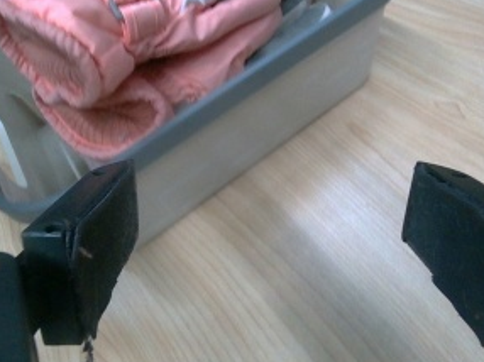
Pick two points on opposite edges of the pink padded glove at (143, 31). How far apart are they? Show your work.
Real size: about 15.4 cm
Endpoints: (8, 54), (275, 9)
Size in the image = sqrt((275 - 8)^2 + (54 - 9)^2) = 271 px
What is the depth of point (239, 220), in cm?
23.8
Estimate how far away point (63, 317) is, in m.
0.07
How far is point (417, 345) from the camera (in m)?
0.18
